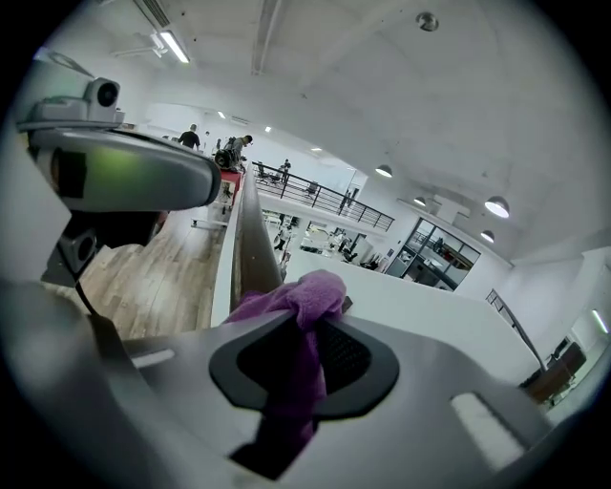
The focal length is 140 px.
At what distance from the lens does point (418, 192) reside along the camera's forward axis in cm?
538.6

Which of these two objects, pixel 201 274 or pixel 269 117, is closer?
pixel 201 274

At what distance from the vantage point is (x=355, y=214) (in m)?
6.012

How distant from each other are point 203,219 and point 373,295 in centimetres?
254.5

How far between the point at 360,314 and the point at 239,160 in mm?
3238

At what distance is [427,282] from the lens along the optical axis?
5.390m

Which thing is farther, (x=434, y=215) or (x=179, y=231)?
(x=434, y=215)

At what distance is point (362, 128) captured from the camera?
140.50 inches

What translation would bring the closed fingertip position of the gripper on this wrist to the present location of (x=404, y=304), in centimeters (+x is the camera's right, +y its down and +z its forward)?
(94.8, 57.8, 108.4)

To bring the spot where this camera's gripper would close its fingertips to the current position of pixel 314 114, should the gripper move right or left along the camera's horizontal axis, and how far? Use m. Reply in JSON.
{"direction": "right", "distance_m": 0.161}

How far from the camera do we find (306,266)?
2916 mm

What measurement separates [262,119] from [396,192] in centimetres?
609.1

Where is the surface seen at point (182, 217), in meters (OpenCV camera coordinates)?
(-1.979, -0.362, 1.807)

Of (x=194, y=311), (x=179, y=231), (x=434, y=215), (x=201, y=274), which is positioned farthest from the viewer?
(x=434, y=215)

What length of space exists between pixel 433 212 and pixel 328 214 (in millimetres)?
4443

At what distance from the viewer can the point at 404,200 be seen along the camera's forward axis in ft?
19.933

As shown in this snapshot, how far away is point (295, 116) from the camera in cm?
312.8

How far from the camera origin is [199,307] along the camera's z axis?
90.6cm

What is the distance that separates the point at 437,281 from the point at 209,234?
8040 millimetres

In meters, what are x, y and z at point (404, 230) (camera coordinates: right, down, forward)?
(4.789, -0.486, 6.409)

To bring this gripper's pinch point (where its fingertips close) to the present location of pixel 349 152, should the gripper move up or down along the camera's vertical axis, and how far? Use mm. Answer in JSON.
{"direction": "up", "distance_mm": 2942}

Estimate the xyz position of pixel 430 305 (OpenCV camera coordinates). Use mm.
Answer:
(1072, 574, 978)

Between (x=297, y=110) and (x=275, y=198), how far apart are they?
2587 mm

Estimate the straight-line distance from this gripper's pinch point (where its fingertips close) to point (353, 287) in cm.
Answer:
188.8

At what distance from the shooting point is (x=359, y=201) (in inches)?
224.70

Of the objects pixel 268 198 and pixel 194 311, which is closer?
pixel 194 311

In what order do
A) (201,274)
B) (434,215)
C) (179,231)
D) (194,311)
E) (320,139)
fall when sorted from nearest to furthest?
(194,311)
(201,274)
(179,231)
(320,139)
(434,215)
